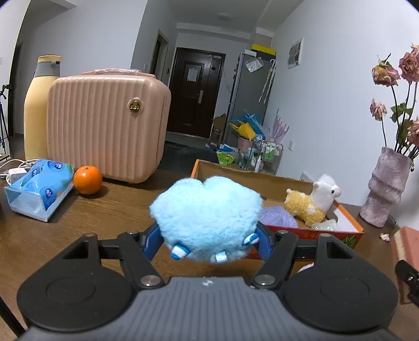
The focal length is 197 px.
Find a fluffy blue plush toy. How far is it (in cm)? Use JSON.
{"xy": [207, 218], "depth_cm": 12.5}
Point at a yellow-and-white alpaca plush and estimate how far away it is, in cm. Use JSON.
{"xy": [312, 202], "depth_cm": 38.0}
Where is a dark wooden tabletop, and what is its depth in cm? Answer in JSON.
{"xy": [110, 210], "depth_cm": 32.0}
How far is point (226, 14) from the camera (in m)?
2.719
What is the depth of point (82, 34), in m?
1.857
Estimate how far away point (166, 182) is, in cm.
47.2
